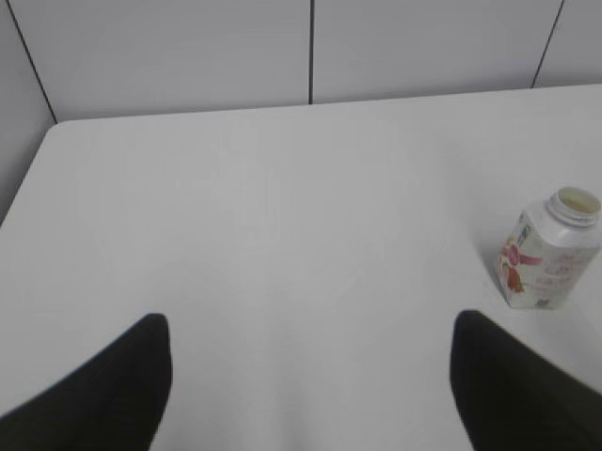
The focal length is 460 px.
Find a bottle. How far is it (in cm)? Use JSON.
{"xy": [555, 240], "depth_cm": 39.3}
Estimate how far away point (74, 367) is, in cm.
40.9
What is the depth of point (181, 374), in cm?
40.6
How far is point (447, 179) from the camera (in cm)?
60.9
